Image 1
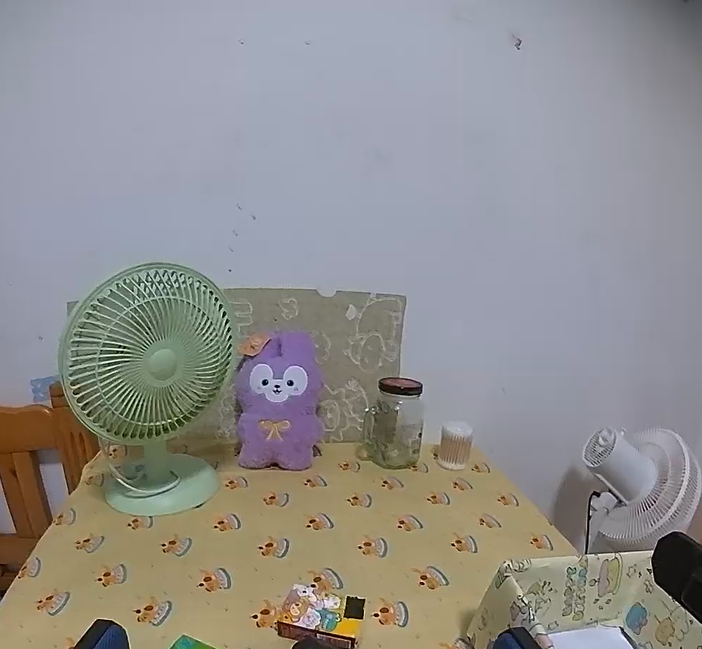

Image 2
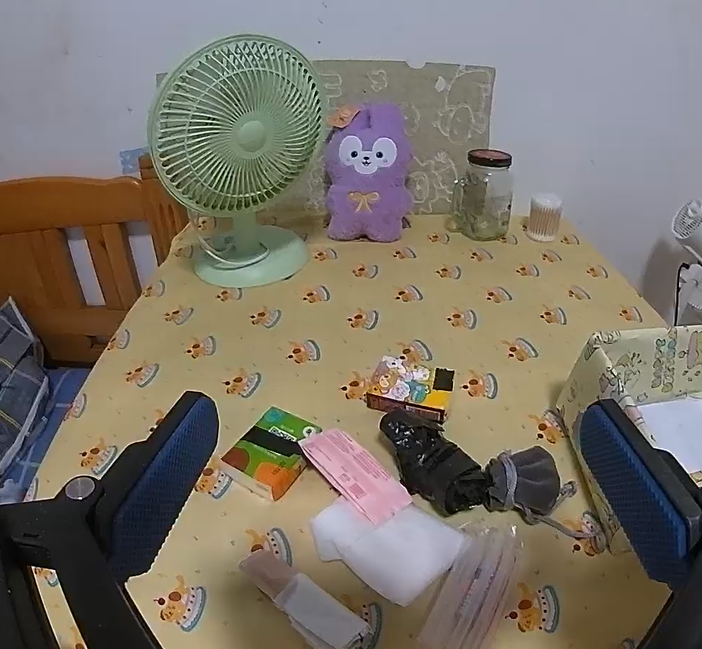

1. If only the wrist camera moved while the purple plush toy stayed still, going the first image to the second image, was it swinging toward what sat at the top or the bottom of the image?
The bottom.
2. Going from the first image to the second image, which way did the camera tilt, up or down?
Down.
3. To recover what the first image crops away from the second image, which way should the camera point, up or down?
Down.
